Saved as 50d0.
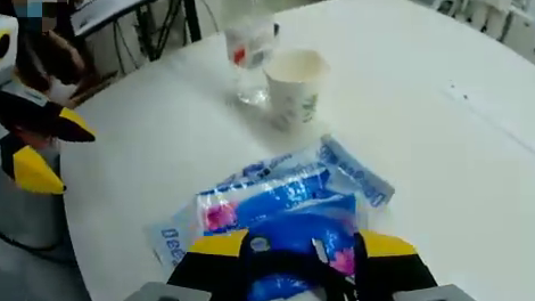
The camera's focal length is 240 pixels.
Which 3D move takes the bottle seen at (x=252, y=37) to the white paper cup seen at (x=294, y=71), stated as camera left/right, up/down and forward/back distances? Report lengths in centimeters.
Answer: right by 4.8 cm, down by 4.2 cm, back by 0.1 cm
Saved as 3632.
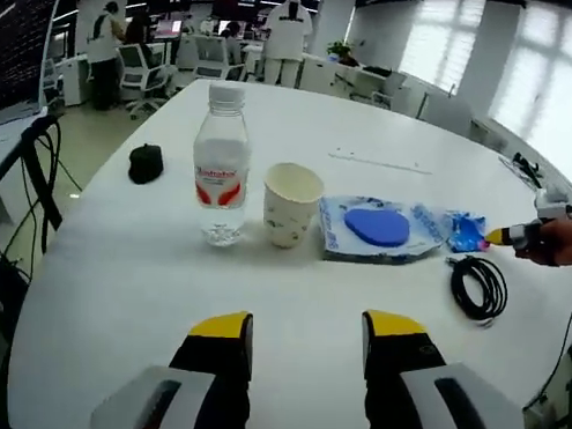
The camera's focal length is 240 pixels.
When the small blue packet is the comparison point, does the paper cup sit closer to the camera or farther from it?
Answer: closer
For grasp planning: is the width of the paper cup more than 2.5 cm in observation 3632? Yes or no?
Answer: yes
